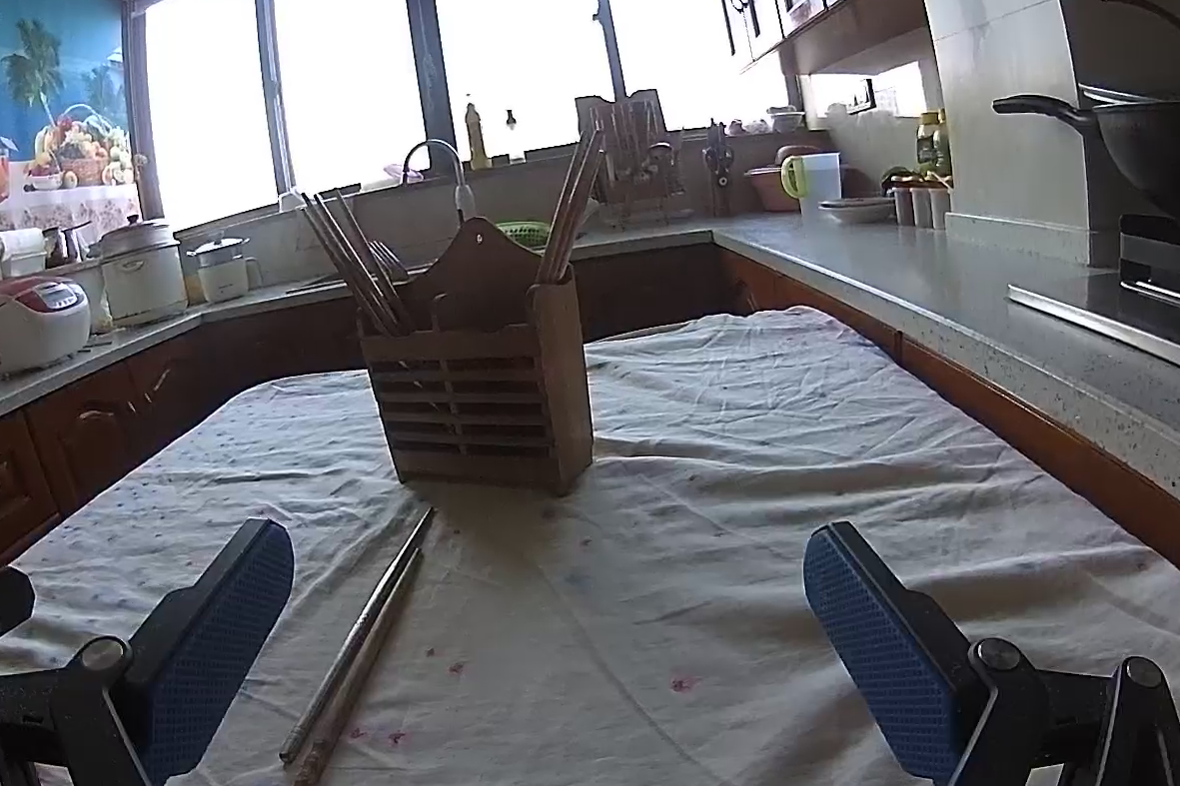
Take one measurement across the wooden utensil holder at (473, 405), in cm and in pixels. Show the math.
Actual size ≈ 14.7 cm
Opposite edges: (383, 427), (585, 378)
Size in the image = √((585 − 383)² + (427 − 378)²) = 208 px
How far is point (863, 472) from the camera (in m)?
0.321
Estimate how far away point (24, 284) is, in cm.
99.4
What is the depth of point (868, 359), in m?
0.507
